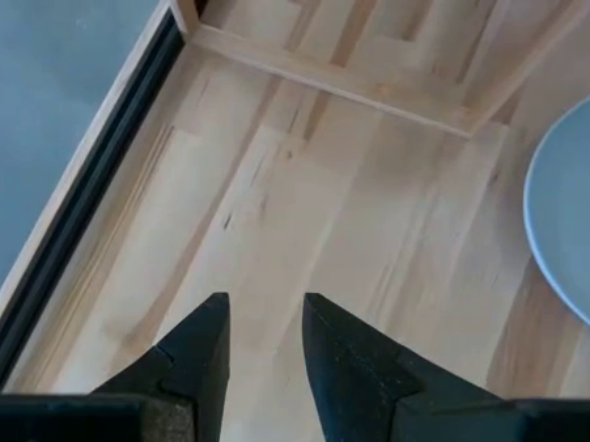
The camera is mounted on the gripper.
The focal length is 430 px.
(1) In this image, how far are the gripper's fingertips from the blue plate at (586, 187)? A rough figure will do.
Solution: It measures 31 cm.
